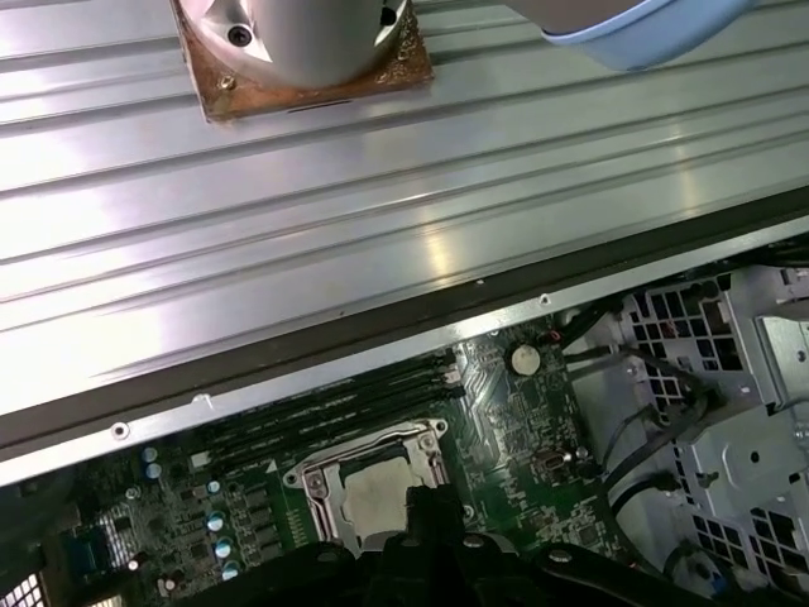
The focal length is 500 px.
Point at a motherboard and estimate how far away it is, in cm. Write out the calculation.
Pixel: (183, 511)
Opposite edges: (75, 585), (587, 435)
Size in the image = √((587 - 75)² + (585 - 435)²) = 534 px
True size ≈ 30.9 cm
Depth = focal length × true size / size in the image = 500 × 30.9 / 534 = 28.9 cm
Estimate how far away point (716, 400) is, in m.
0.29
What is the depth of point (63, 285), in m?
0.30
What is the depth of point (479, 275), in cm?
35.8
